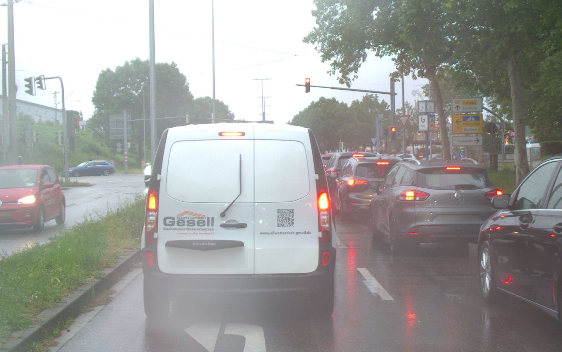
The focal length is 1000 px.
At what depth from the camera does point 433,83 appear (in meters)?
46.9

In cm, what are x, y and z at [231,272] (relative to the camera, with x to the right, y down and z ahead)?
(-41, 85, 863)

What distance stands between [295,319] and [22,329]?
231 cm

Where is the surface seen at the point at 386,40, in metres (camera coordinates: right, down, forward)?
(5.82, -7.09, 54.27)

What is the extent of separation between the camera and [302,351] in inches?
339

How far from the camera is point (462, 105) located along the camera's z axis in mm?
46686

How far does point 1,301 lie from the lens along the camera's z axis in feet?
28.6

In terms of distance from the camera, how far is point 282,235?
872cm

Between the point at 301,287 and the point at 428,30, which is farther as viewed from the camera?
the point at 428,30

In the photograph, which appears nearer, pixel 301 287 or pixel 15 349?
pixel 15 349

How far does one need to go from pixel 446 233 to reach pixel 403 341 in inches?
252

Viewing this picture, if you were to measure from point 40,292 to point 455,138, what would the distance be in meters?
39.0

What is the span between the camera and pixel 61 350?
7.82 metres

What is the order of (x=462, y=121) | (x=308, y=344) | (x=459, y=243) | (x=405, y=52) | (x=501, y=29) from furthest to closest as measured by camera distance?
(x=405, y=52), (x=462, y=121), (x=501, y=29), (x=459, y=243), (x=308, y=344)

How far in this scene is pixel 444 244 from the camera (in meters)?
15.4

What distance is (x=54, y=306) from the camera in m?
8.88

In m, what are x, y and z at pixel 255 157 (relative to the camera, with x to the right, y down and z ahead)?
(-0.21, -0.13, 8.73)

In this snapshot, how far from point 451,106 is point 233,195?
4340 cm

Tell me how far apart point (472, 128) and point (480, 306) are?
3292cm

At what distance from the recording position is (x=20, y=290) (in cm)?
952

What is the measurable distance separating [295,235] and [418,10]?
81.0ft

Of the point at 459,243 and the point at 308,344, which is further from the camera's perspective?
the point at 459,243

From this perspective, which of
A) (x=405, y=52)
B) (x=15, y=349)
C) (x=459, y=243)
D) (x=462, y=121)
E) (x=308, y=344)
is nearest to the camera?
(x=15, y=349)
